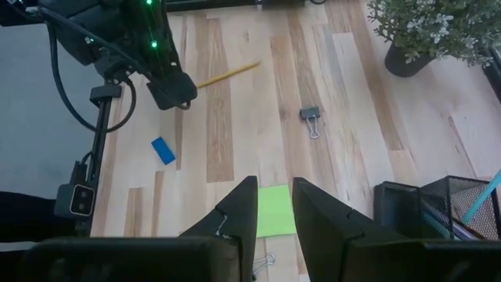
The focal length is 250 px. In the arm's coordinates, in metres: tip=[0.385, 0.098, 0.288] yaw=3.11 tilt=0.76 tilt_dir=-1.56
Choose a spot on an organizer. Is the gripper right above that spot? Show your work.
Organizer: pixel (438, 207)
Spot straight below the gripper: (265, 231)
Offset right in the picture: about 0.229 m
Offset up in the picture: about 0.025 m
Picture right, in the arm's axes = (cos(yaw), sin(yaw)) = (cos(3.11), sin(3.11)) = (-1.000, 0.032)
Picture up, in the arm's axes = (-sin(yaw), cos(yaw)) = (-0.032, -1.000)
Move = offset right * picture right + offset up * picture up = 0.229 * (-1.000, 0.032) + 0.025 * (-0.032, -1.000) = (-0.230, -0.018) m
Goal = tip + move = (0.385, 0.098) + (-0.230, -0.018) = (0.155, 0.080) m
Length of the move = sqrt((-0.230)^2 + (-0.018)^2) = 0.231 m
Lined up (within 0.02 m)? 0.231 >= 0.02, so no
